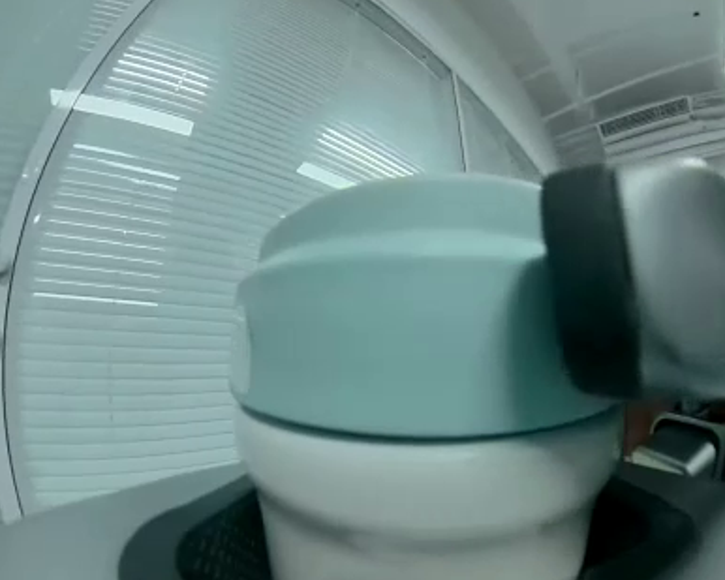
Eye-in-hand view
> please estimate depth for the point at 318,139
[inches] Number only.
25
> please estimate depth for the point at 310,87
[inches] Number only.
26
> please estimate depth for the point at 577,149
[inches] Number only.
92
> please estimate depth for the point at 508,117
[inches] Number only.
60
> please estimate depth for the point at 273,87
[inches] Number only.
23
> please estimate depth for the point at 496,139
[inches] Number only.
53
